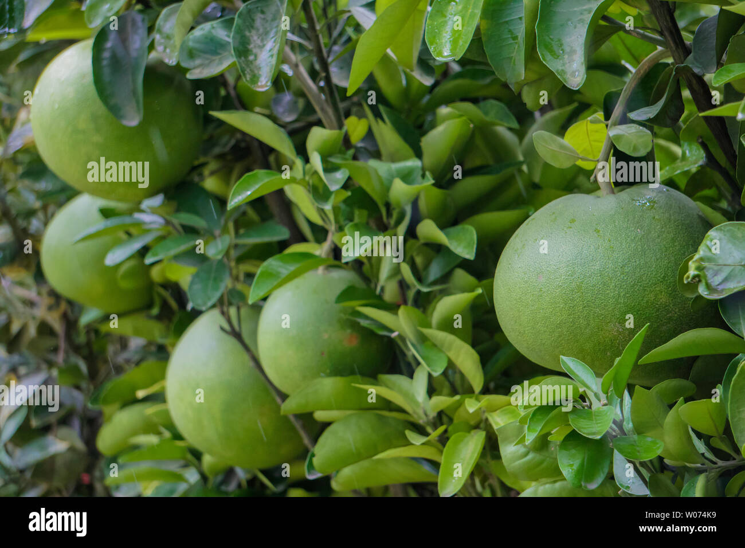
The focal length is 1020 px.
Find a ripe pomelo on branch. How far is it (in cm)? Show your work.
Position in the image: (601, 280)
Endpoints: (498, 318), (708, 229)
Size in pixels = sqrt((708 - 498)**2 + (318 - 229)**2) = 228 px
True size ~ 15.1 cm
Depth = focal length * true size / size in pixels = 1020 * 15.1 / 228 = 67.6 cm
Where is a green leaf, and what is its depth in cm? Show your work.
Position in the image: (122, 67)
Endpoints: (121, 121), (125, 12)
Size in pixels = sqrt((125 - 121)**2 + (121 - 12)**2) = 109 px
True size ~ 9.3 cm
Depth = focal length * true size / size in pixels = 1020 * 9.3 / 109 = 87.0 cm
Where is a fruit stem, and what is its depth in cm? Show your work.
Position in the image: (261, 371)
Endpoints: (219, 302), (312, 450)
Size in pixels = sqrt((312 - 219)**2 + (450 - 302)**2) = 175 px
True size ~ 15.8 cm
Depth = focal length * true size / size in pixels = 1020 * 15.8 / 175 = 92.1 cm
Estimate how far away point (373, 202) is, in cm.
87.3
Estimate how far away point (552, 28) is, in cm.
66.8
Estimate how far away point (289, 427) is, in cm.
94.2
